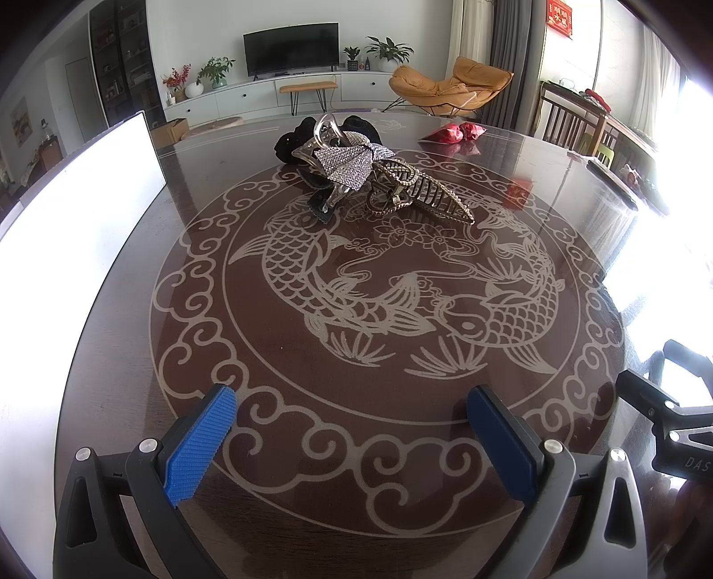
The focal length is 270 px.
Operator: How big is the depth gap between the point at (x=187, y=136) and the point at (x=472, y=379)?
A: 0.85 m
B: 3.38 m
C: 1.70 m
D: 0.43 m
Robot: C
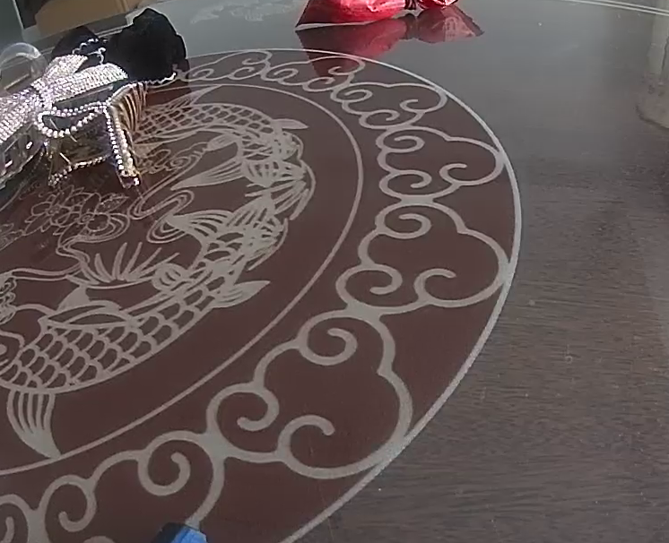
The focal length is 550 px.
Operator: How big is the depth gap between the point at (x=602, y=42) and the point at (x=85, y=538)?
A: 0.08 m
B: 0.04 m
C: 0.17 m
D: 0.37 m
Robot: C
